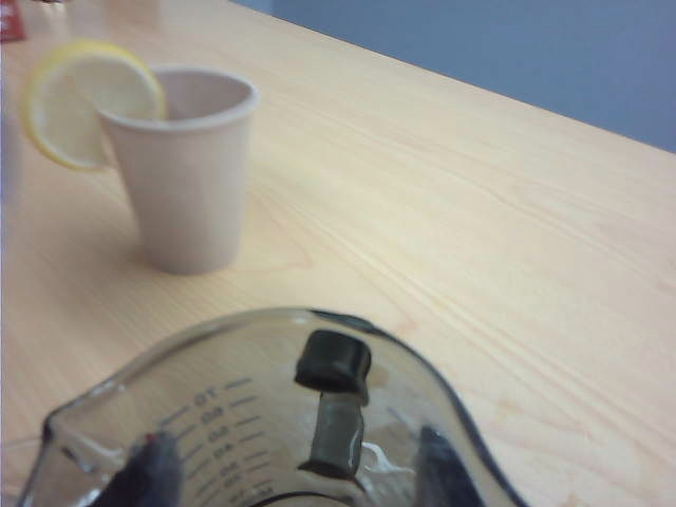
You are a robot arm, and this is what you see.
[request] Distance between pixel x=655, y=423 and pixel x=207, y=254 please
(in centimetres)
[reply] 23.0 cm.
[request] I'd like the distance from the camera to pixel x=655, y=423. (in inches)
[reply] 8.5 in.
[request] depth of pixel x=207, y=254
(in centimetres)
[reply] 25.8 cm.
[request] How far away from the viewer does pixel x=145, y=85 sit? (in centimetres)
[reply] 21.3 cm.
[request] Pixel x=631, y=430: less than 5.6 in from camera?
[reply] No.
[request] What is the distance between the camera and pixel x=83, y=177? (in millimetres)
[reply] 333 mm.
